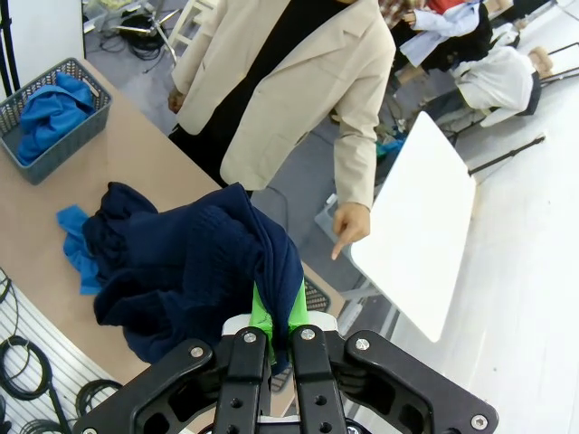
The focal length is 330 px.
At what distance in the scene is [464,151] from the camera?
3253 mm

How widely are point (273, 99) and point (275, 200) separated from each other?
1.356m

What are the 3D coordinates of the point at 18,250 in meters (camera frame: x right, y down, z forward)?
(-0.675, 0.073, 0.604)

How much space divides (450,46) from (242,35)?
233.0cm

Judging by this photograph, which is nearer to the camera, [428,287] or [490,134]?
[428,287]

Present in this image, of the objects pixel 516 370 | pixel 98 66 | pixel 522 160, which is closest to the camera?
pixel 516 370

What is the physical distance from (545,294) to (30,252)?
2.153 metres

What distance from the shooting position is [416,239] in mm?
1313

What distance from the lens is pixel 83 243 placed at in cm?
68.5

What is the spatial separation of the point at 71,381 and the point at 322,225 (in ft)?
5.844

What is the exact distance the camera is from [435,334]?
119.8cm

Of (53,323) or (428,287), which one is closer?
(53,323)

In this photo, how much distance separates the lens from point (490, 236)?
211.0 cm

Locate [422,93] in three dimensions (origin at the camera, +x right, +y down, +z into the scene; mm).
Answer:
(1620, -1584, 3675)

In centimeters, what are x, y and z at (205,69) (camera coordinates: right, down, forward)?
(-22.8, -39.5, 77.5)

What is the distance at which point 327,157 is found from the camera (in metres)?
2.481

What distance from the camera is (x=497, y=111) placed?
2383 millimetres

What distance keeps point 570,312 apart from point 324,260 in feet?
5.007

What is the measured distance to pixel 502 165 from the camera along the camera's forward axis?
2.599m

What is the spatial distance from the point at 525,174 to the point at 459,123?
104.3 cm

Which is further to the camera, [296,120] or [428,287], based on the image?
[428,287]

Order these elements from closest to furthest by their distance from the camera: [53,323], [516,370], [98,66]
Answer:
[53,323], [516,370], [98,66]

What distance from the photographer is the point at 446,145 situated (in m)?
1.753
